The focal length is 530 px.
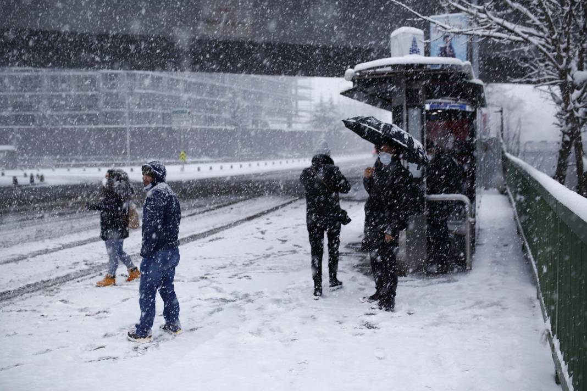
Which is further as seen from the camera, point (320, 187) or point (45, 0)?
point (45, 0)

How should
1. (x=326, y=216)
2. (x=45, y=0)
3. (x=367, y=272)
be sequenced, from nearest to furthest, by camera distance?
(x=326, y=216)
(x=367, y=272)
(x=45, y=0)

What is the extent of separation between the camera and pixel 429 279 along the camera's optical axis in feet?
24.9

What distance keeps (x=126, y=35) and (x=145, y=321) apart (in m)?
14.6

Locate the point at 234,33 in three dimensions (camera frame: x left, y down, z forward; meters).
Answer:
(2.05, -5.62, 18.25)

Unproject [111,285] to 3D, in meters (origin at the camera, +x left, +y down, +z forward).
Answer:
(2.58, 1.29, 7.49)

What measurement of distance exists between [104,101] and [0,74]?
1460 cm

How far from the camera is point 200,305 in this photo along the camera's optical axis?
21.3 feet

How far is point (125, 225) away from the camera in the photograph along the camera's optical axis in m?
7.29

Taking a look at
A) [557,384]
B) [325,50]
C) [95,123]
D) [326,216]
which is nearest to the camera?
[557,384]

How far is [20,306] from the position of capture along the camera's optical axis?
657 centimetres

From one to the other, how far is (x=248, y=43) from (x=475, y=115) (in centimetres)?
1059

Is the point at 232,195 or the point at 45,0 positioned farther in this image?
the point at 232,195

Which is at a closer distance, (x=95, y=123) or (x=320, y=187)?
(x=320, y=187)

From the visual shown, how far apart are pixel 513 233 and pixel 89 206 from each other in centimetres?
865

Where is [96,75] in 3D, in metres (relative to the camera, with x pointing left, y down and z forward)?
(26.70, -16.28, 71.44)

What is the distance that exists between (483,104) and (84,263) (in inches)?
301

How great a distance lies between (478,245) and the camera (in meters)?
10.1

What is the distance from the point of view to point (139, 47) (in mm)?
19125

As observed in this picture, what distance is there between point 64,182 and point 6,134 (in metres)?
45.1

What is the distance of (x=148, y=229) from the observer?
5137mm

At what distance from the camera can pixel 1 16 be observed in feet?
53.7

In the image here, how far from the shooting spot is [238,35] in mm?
18328
